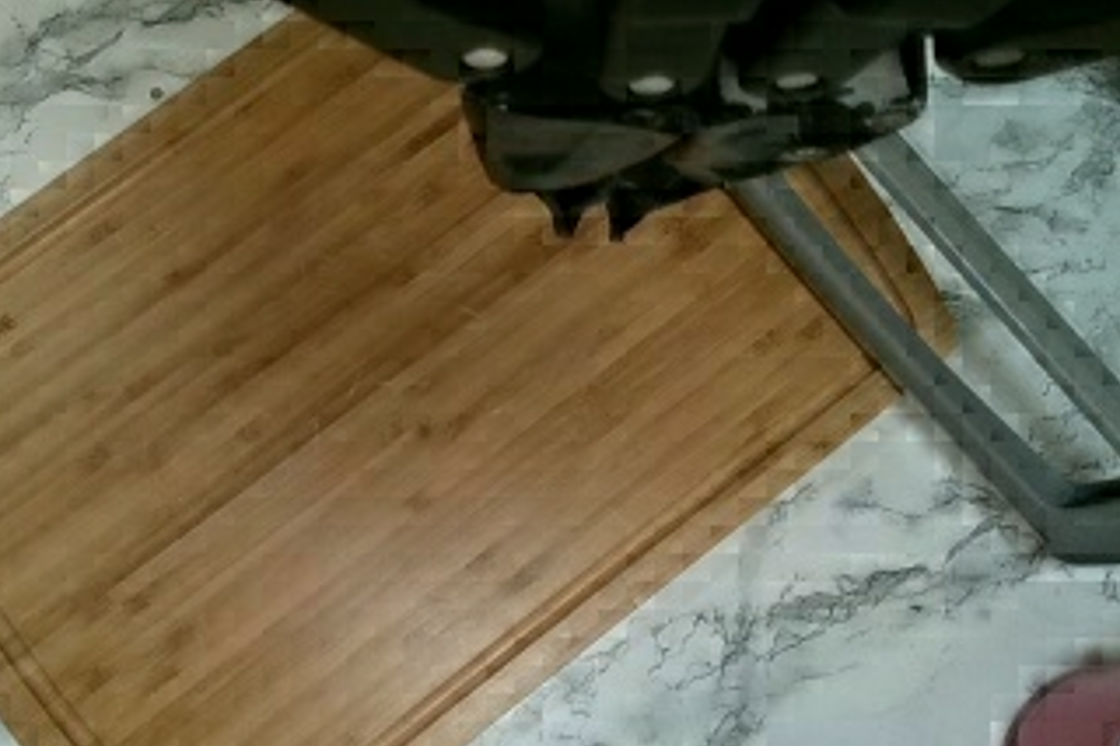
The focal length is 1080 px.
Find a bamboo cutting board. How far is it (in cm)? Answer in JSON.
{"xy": [348, 450], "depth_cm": 45.0}
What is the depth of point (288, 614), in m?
0.441
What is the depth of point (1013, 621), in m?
0.450
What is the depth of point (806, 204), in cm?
44.8
